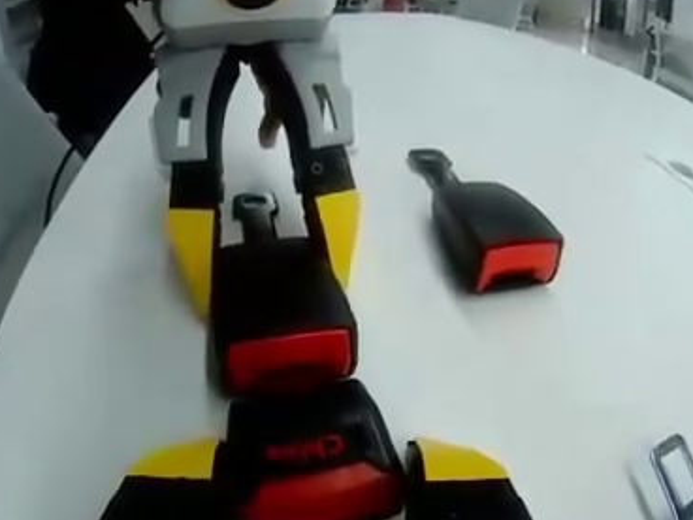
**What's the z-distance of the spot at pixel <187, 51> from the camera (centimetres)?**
approx. 16.1cm

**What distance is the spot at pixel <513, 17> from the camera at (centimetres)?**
approx. 115.7cm

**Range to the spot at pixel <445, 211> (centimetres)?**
approx. 21.3cm

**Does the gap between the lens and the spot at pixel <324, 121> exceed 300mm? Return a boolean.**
false

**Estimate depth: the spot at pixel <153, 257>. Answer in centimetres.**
approx. 22.0cm

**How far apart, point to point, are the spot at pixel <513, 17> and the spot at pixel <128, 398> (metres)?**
approx. 1.548m

